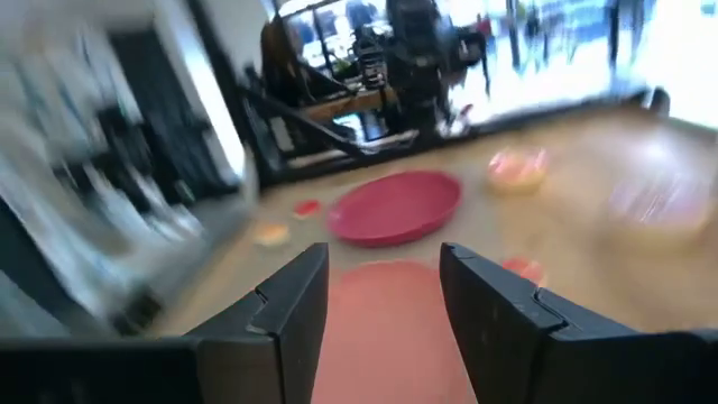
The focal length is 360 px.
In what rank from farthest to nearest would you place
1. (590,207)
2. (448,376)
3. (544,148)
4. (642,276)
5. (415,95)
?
(415,95) → (544,148) → (590,207) → (642,276) → (448,376)

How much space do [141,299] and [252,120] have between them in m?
0.423

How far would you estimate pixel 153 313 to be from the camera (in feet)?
1.426

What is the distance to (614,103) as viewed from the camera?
0.674 metres

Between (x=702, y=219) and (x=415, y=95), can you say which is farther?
(x=415, y=95)

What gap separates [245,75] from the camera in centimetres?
71.5

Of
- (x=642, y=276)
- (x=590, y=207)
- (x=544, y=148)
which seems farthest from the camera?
(x=544, y=148)

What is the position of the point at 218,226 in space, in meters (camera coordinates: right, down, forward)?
(-0.269, 0.048, 0.708)

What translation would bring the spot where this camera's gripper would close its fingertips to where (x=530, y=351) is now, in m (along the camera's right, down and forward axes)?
(0.020, 0.008, -0.046)

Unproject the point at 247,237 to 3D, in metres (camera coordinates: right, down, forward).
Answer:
(-0.185, 0.060, 0.618)

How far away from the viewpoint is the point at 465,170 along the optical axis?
23.68 inches

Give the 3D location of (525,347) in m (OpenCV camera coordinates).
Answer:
(0.030, 0.026, 0.064)

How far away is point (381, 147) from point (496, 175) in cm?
30.8

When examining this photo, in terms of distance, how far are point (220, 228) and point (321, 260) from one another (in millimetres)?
653

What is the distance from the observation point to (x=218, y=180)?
2.897 feet

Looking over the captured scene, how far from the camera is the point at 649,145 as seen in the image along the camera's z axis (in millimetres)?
491

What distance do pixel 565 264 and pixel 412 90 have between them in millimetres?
445

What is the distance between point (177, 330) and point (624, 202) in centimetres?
50.1

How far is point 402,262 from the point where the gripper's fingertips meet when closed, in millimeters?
287

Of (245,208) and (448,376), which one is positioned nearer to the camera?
(448,376)

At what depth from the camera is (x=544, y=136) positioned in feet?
2.064

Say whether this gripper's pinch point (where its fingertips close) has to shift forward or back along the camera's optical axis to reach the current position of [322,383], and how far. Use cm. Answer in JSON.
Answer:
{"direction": "forward", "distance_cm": 18.7}

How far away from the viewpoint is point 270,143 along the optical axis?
0.782 metres

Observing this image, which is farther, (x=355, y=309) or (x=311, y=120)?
(x=311, y=120)

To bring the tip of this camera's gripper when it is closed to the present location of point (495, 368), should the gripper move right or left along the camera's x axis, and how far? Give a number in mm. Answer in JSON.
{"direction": "right", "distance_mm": 18}

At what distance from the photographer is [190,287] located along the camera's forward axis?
514 mm

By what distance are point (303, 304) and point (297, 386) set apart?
0.051ft
